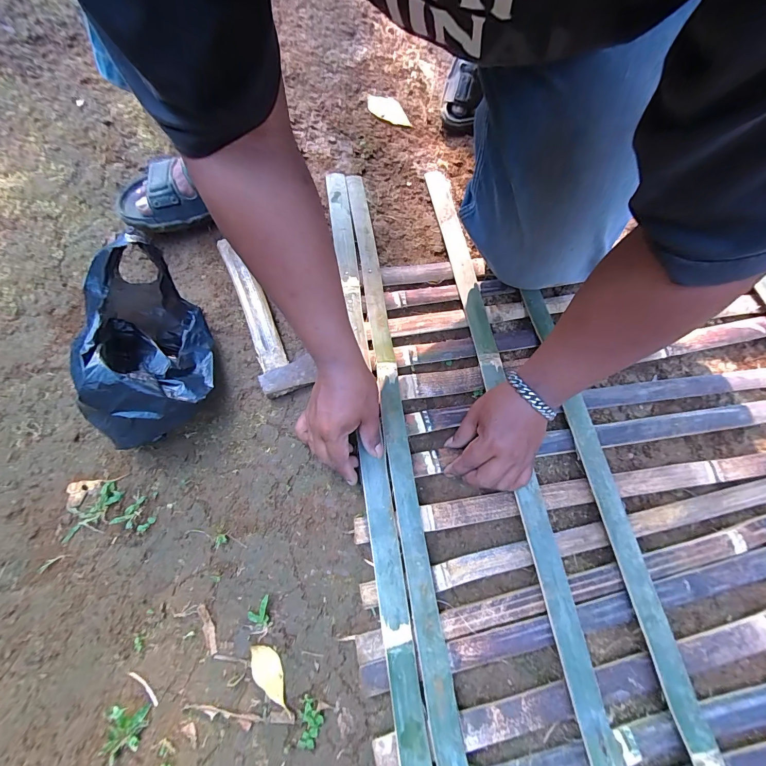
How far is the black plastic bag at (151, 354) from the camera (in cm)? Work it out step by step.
Opposite edges: (136, 233), (136, 448)
Actual size ≈ 25.7 cm
Apparent size = 448 - 233 = 215 px
Focal length ≈ 340 px
Depth = focal length × actual size / apparent size = 340 × 25.7 / 215 = 40.6 cm
